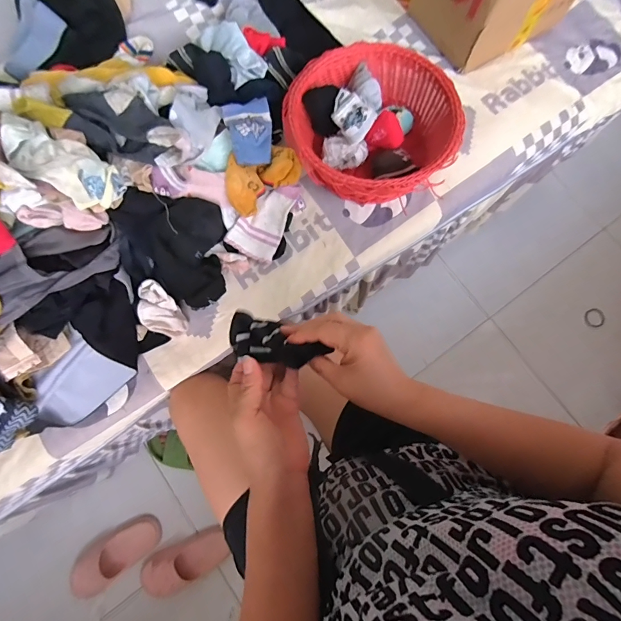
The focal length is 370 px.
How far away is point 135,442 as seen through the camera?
777 millimetres

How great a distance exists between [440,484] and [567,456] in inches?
4.70

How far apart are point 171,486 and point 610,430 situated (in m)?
1.189

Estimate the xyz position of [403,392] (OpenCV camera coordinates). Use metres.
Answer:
(0.089, 0.079, 0.352)

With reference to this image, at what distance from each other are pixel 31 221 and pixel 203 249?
0.220m

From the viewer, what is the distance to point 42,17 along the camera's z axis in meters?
0.610

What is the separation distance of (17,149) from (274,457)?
17.39 inches

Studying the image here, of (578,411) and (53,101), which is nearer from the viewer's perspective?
(53,101)

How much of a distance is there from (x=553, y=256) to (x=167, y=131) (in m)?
1.260

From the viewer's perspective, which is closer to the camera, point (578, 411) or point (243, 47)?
point (243, 47)

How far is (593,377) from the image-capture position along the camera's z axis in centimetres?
105.2

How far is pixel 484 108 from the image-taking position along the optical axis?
68.5cm

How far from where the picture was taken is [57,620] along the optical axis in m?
0.872

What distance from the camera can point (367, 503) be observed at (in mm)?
376

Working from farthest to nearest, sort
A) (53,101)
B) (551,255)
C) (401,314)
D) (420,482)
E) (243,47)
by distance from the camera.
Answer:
(551,255) > (401,314) > (243,47) > (53,101) > (420,482)

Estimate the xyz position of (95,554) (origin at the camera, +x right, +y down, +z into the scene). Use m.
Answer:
(-0.533, 0.606, 0.907)

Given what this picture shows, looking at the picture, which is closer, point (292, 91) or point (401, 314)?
point (292, 91)

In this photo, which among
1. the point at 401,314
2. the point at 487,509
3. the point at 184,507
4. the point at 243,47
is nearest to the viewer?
the point at 487,509

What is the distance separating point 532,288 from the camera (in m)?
1.094

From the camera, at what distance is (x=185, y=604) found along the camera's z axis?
33.73 inches

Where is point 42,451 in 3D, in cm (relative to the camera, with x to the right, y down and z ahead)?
(-40.8, 21.4, 55.5)

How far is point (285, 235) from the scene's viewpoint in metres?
0.632

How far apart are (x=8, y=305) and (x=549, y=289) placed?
1.264 m
